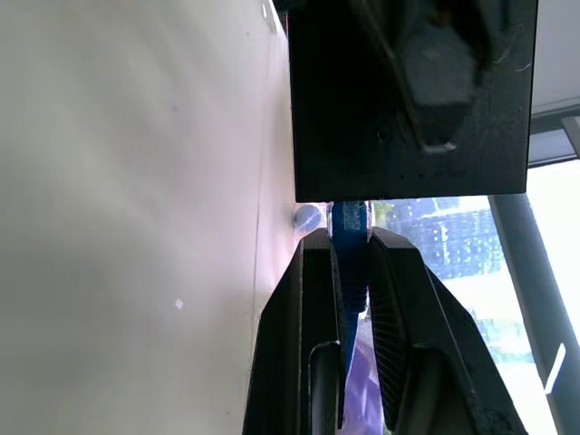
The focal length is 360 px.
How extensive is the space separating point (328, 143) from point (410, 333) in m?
0.040

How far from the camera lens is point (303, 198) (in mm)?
79

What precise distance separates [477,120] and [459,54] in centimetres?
1.3

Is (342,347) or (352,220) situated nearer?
(342,347)

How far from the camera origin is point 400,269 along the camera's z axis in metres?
0.072

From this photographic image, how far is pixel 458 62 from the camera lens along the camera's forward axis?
6.6 cm

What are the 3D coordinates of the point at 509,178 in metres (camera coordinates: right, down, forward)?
(0.047, -0.008, 0.075)

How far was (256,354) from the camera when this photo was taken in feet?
0.201

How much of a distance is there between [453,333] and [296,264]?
0.033 metres

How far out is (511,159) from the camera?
7.3 centimetres

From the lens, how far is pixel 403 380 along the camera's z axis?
2.42 inches

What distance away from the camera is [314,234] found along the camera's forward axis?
0.094m

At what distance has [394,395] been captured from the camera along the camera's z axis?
65mm

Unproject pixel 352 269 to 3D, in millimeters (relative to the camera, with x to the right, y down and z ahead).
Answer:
(17, 13, 89)

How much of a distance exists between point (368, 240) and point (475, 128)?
34 mm

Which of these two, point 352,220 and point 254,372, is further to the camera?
point 352,220

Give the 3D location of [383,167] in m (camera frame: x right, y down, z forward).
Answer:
(0.021, -0.010, 0.075)

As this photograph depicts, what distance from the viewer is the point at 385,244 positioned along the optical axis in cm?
8.0

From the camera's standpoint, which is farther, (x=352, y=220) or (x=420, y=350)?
(x=352, y=220)
